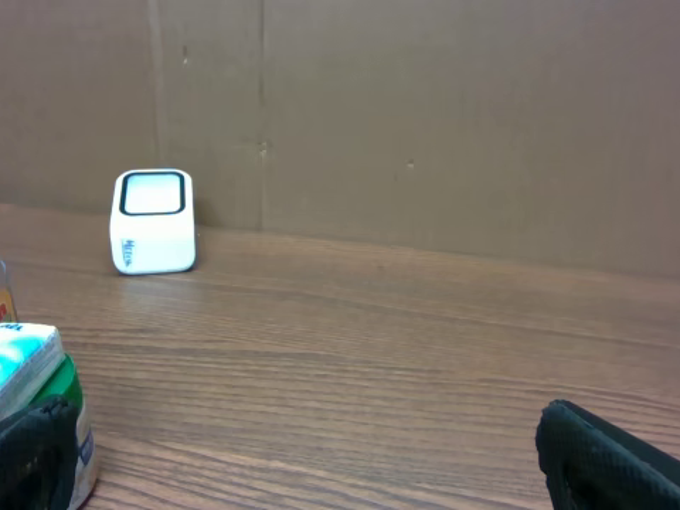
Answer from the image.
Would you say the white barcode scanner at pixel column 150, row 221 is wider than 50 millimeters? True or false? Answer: true
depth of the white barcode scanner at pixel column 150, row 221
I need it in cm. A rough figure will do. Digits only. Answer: 51
